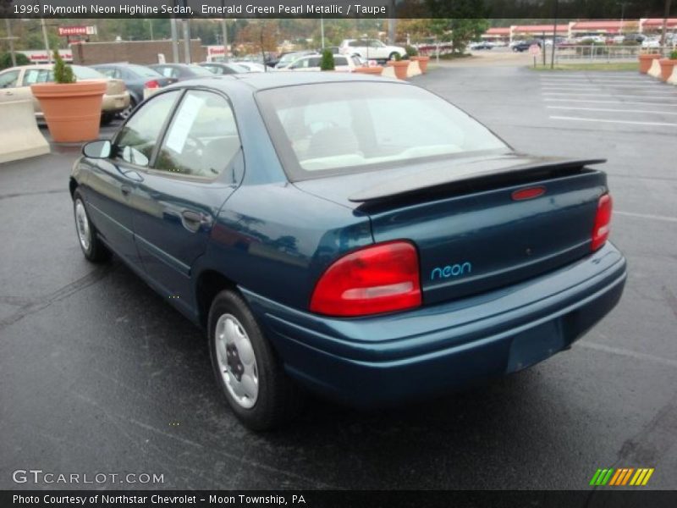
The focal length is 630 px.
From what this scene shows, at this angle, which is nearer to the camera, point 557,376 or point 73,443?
point 73,443

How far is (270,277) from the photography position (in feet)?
8.36

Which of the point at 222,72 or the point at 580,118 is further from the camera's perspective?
the point at 222,72

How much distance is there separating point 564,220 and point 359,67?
2210 centimetres

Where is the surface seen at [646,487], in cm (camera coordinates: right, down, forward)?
(124, 94, 254)

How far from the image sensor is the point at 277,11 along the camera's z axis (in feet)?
69.1

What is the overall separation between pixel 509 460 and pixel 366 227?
1.24m

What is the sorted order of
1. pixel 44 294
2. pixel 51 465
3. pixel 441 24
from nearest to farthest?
pixel 51 465
pixel 44 294
pixel 441 24

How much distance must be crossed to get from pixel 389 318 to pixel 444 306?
247mm

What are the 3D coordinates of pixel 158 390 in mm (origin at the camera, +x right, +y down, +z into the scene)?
(-955, 725, 3328)

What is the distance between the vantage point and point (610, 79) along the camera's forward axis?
28109mm

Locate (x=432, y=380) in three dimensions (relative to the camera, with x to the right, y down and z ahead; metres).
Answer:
(0.35, 0.47, 2.35)

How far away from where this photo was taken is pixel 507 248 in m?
2.59

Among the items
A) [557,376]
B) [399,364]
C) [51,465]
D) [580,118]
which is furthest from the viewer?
[580,118]

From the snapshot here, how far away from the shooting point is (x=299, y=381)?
2.57 metres

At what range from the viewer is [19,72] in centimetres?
1490

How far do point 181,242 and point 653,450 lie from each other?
2.42 meters

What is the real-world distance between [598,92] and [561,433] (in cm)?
2179

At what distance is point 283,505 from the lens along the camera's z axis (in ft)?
8.23

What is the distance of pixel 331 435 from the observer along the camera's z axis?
2930 millimetres

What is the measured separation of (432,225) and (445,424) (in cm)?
111

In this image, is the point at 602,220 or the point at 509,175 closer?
the point at 509,175

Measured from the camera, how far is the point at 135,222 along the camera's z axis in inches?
151
